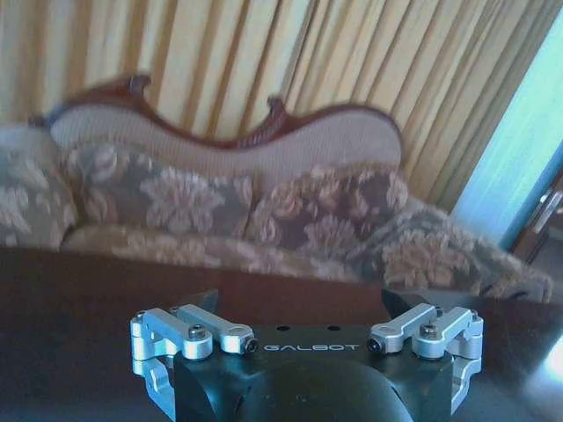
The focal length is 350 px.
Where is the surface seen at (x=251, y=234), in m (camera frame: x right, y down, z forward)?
(-0.131, 0.078, 1.429)

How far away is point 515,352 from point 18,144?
1.36m

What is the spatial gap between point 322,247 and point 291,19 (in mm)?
1244

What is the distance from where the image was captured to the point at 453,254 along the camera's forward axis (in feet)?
4.05

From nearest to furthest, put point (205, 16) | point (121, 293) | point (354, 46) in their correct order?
point (121, 293), point (205, 16), point (354, 46)

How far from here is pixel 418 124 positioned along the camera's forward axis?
8.124ft

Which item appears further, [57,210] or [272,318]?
[57,210]

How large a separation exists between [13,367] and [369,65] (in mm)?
2322

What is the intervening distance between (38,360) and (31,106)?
6.270ft

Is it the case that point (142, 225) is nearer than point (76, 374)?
No

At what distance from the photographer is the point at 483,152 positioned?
2.25 m

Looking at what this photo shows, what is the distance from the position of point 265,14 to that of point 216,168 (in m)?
0.94

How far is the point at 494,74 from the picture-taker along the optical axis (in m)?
2.48

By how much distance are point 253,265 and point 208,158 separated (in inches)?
20.39

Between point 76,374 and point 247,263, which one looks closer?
point 76,374

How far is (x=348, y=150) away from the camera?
165.9cm

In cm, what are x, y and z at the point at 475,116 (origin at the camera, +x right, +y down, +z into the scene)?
(144.8, -74.5, 258.7)

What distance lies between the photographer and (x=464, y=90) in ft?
8.18

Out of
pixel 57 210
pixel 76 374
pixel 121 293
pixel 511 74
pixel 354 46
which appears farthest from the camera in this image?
pixel 511 74

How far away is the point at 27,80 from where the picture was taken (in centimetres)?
163.7

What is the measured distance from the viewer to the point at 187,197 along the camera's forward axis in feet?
4.21

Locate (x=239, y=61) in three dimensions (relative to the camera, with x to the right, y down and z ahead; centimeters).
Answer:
(-23.5, -84.0, 187.6)

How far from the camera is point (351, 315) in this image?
1.359 feet
